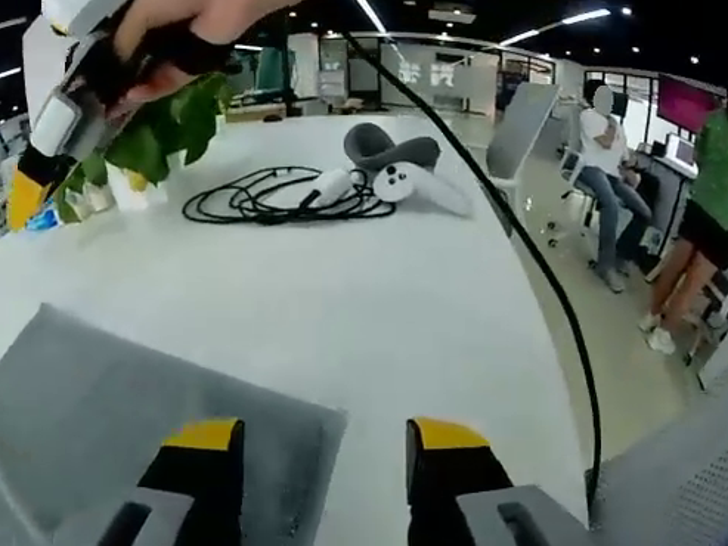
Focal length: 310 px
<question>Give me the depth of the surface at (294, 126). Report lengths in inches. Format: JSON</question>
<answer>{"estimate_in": 43.1}</answer>
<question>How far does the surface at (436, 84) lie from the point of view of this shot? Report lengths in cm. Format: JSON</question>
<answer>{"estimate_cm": 511.3}</answer>
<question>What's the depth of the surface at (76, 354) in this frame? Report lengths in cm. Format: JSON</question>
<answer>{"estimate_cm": 17.6}</answer>
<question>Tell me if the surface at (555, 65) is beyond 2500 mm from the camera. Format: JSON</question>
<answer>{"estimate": true}</answer>
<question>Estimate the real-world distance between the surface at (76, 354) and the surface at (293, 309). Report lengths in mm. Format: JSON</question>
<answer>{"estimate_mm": 205}</answer>
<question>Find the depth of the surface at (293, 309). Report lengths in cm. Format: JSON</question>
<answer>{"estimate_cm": 24.4}</answer>
